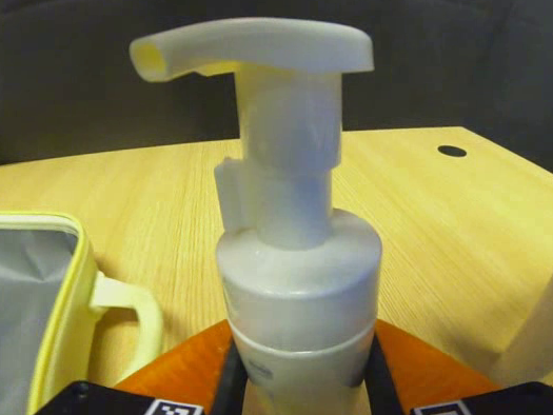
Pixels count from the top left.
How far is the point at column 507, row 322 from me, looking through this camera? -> 8.7 in
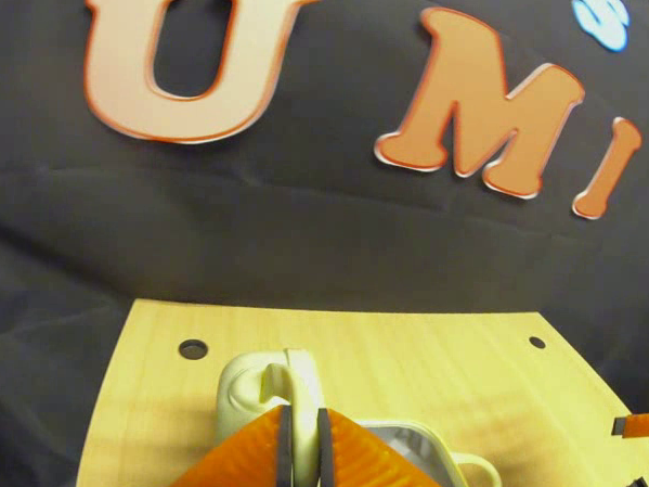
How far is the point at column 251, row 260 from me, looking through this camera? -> 24.1 in
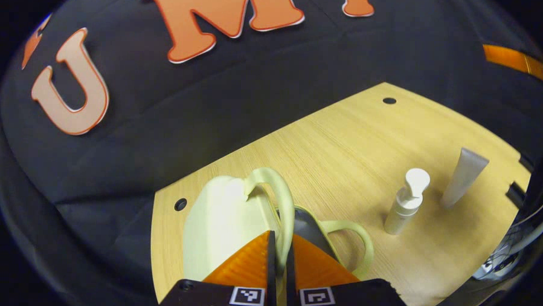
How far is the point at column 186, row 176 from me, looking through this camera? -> 25.0 in
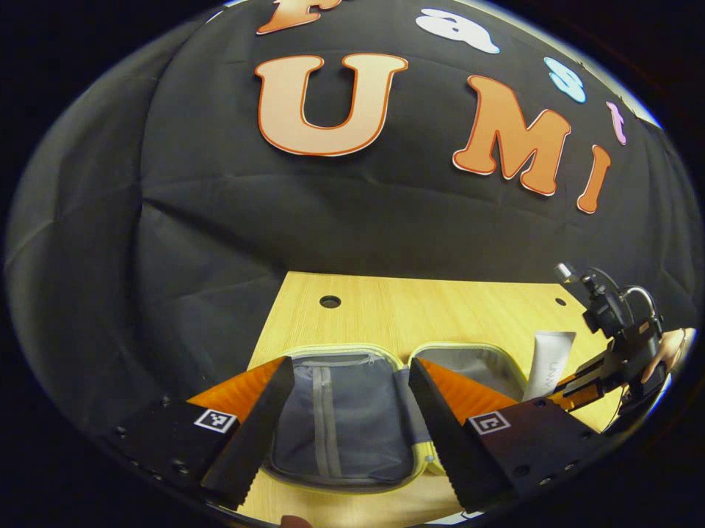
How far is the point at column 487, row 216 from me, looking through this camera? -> 21.7 in
